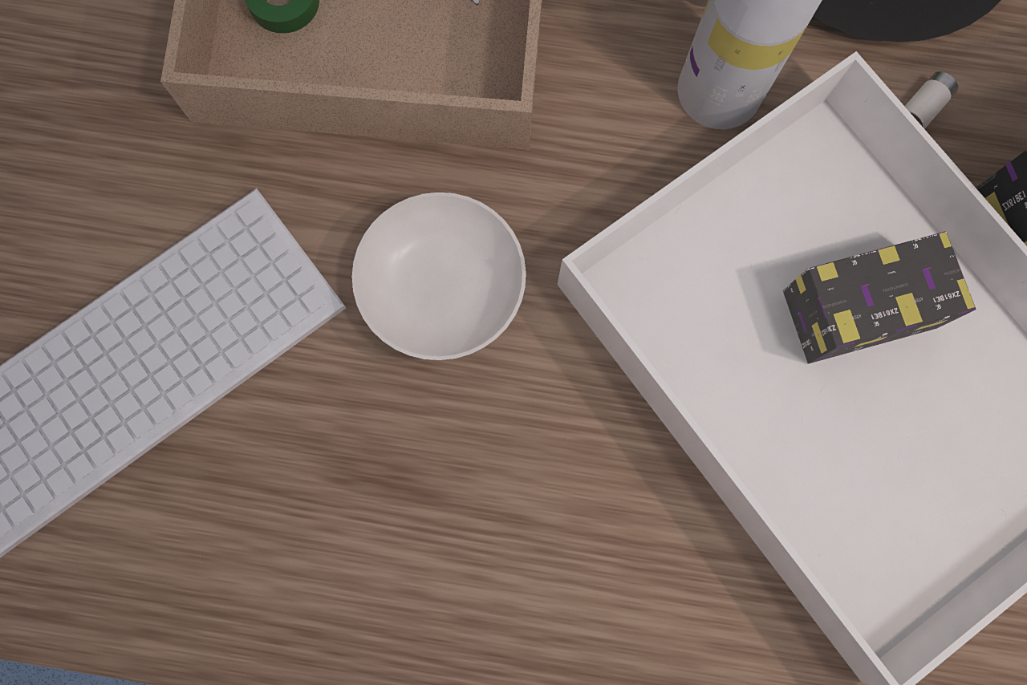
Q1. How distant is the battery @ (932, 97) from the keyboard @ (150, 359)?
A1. approx. 27.5in

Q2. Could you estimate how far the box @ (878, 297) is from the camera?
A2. approx. 28.7in

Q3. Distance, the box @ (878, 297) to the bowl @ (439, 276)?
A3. approx. 13.9in

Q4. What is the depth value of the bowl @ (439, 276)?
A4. approx. 31.6in

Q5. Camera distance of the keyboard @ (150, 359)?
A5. approx. 30.4in

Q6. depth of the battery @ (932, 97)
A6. approx. 32.1in

